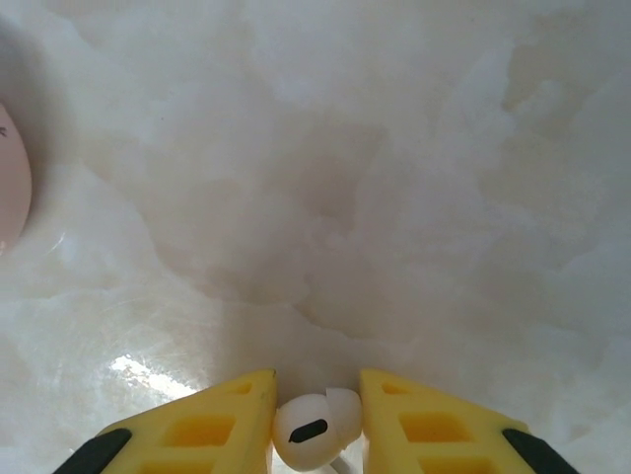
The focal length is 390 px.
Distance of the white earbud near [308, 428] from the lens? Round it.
3 in.
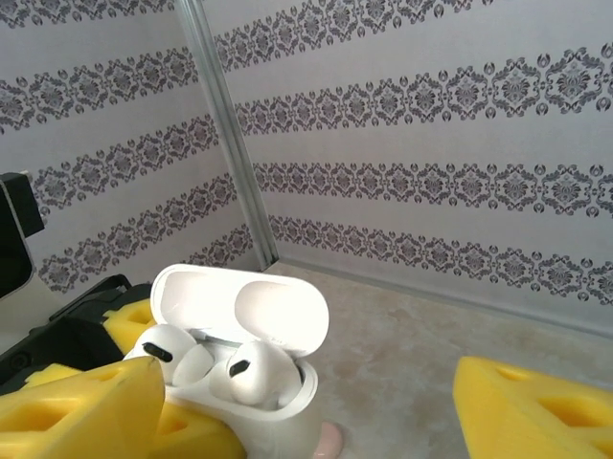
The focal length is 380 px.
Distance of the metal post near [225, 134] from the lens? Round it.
33 in.
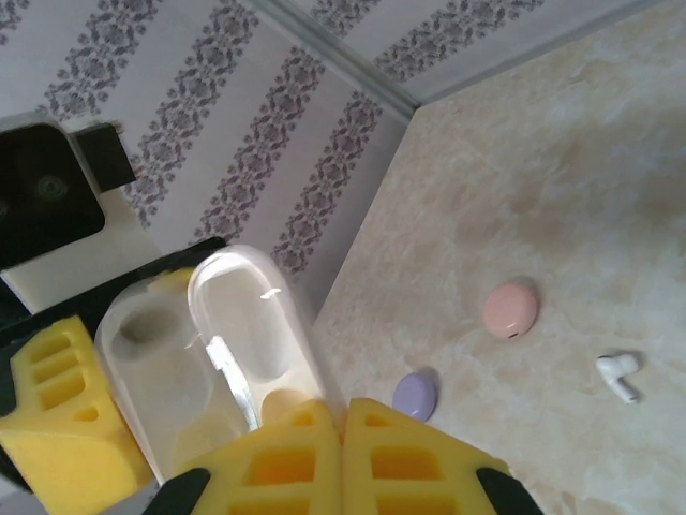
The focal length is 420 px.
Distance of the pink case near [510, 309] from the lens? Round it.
14 in.
